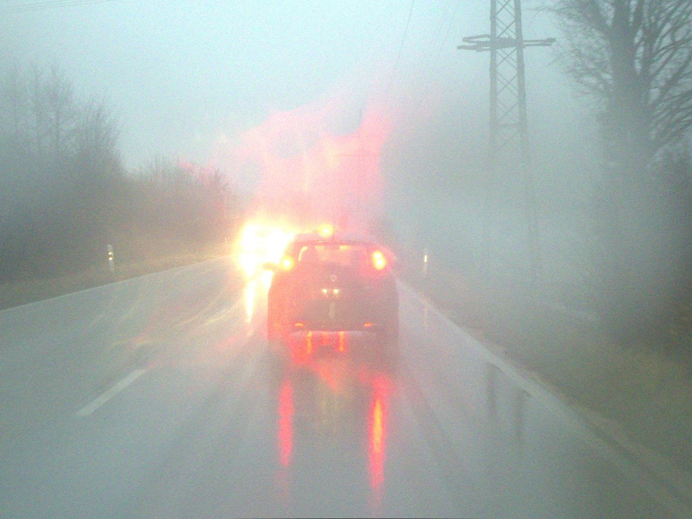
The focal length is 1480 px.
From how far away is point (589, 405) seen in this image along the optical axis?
518 inches

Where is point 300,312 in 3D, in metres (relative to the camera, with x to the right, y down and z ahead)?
(-0.53, 0.63, 17.55)

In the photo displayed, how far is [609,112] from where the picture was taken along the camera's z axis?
25588 mm

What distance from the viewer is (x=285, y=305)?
1756cm

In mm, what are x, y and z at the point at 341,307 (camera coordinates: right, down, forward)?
(-54, 569, 17565)

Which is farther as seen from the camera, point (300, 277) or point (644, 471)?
point (300, 277)

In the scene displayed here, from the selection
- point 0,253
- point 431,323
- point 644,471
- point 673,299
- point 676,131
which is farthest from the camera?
point 0,253

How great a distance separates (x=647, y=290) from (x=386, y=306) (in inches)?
197

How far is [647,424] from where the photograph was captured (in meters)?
11.7

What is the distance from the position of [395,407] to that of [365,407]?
14.4 inches

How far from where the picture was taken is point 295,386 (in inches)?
684

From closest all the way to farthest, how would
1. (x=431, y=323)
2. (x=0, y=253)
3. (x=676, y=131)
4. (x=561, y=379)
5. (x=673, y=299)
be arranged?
1. (x=561, y=379)
2. (x=431, y=323)
3. (x=673, y=299)
4. (x=676, y=131)
5. (x=0, y=253)

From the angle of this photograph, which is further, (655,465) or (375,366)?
(375,366)

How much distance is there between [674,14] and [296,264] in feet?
29.0

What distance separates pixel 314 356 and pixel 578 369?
3.49m

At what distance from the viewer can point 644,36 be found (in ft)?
84.6

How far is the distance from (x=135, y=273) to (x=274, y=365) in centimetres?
2781

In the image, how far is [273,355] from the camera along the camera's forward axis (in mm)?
17481

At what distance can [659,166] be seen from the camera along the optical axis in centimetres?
2529

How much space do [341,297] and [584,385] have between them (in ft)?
13.7

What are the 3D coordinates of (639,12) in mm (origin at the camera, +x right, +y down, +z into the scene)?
(5068, -4240, 25601)

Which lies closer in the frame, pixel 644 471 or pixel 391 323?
pixel 644 471

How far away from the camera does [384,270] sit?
1759 centimetres
